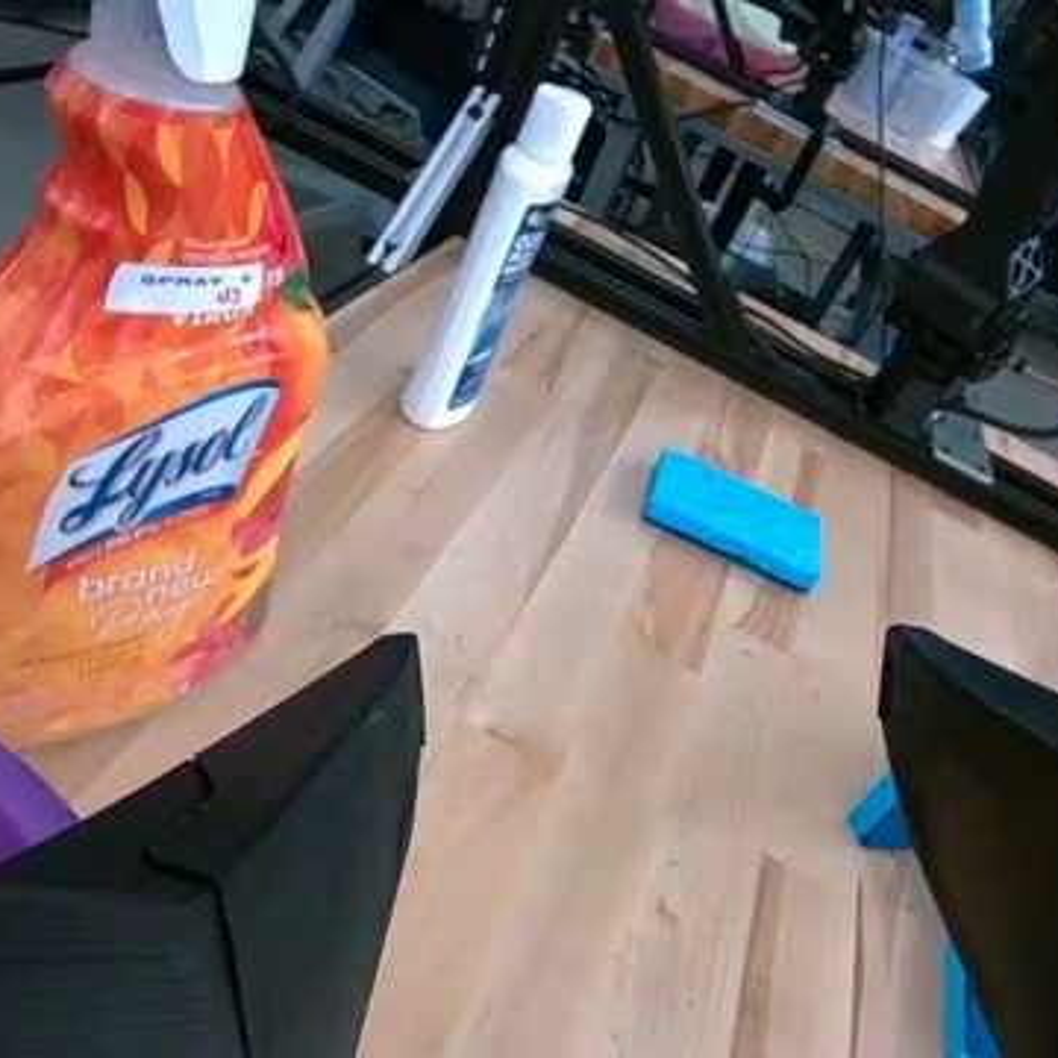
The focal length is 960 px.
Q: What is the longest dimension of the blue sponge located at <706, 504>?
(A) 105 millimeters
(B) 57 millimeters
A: (A)
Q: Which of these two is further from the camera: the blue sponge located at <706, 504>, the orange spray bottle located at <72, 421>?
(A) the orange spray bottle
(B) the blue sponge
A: (B)
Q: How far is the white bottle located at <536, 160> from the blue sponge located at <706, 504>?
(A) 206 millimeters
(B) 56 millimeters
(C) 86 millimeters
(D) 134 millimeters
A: (A)
